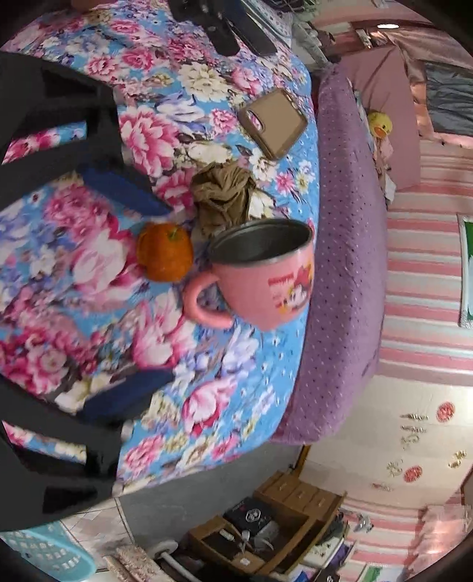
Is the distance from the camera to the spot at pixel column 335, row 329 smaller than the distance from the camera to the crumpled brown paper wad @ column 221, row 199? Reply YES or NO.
NO
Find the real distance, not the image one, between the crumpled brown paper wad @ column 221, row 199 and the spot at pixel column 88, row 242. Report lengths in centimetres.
8.5cm
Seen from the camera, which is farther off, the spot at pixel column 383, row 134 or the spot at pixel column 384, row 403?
The spot at pixel column 384, row 403
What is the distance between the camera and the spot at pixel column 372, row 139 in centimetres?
122.6cm
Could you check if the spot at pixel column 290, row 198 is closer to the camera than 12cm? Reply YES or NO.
NO
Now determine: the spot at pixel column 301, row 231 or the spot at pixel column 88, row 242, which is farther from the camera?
The spot at pixel column 301, row 231
